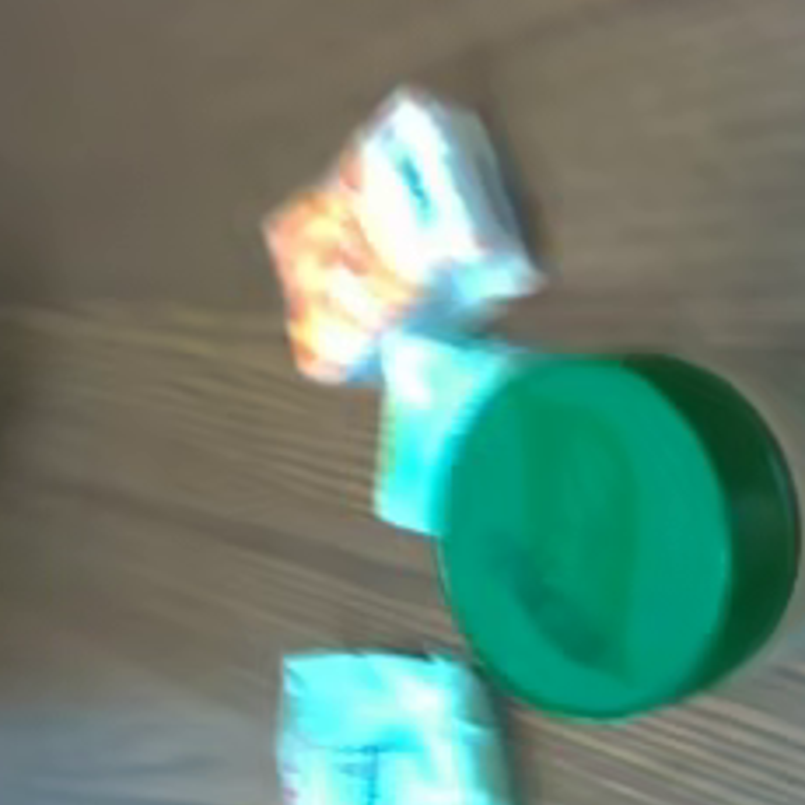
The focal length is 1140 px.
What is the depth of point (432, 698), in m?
0.32
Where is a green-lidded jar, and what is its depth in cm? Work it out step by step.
Location: (645, 572)
Endpoints: (675, 358), (675, 698)
Apparent size = 698 - 358 = 340 px
Actual size ≈ 5.8 cm
Depth = focal length × actual size / apparent size = 1140 × 5.8 / 340 = 19.4 cm
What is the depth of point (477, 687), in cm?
32.1
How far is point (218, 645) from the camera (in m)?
0.41
